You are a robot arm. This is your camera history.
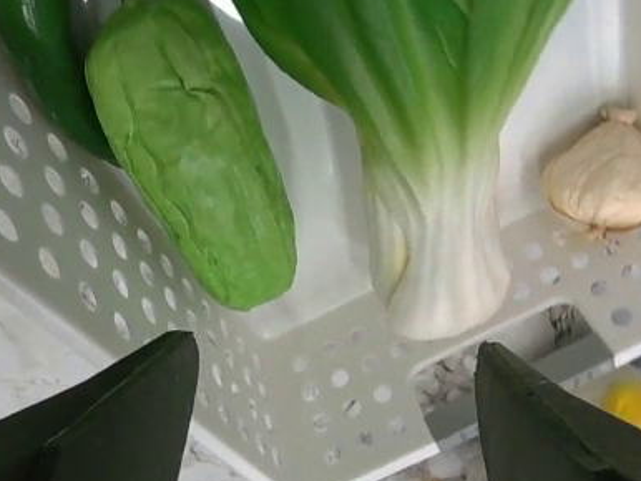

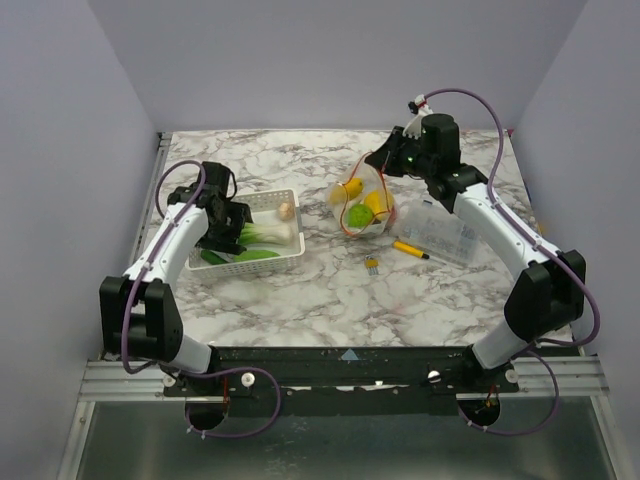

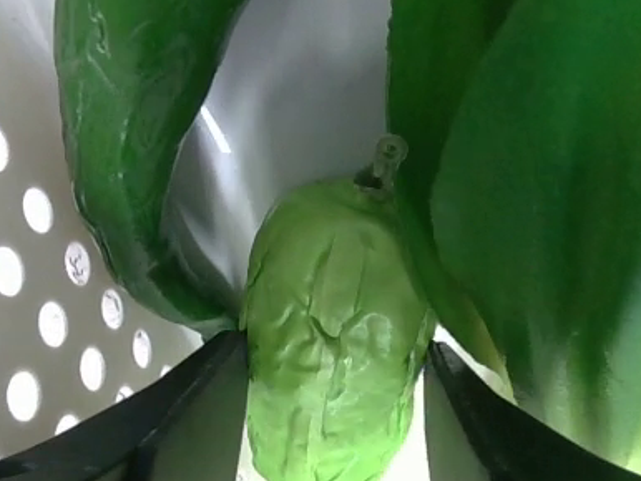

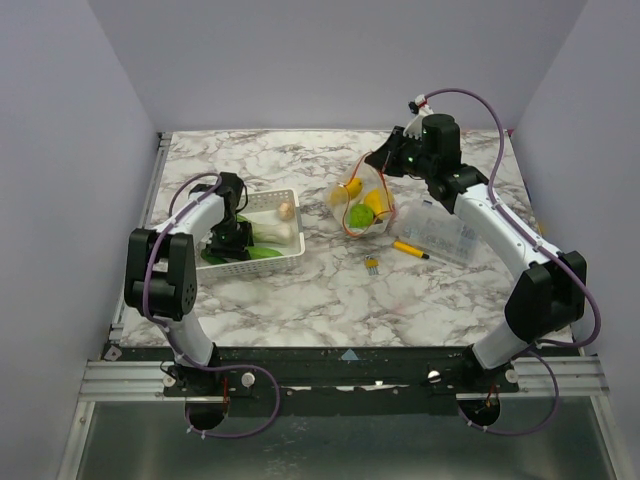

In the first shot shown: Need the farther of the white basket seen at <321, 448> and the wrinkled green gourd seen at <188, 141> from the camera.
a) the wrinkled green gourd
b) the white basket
b
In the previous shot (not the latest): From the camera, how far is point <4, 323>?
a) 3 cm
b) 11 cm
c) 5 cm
b
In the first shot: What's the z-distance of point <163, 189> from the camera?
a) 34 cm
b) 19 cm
b
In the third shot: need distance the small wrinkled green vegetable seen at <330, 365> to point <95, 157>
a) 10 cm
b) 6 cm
b
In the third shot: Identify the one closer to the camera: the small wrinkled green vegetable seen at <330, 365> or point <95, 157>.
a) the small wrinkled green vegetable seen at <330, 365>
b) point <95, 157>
b
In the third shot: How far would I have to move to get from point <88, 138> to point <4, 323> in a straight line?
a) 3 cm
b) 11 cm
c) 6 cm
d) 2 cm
a
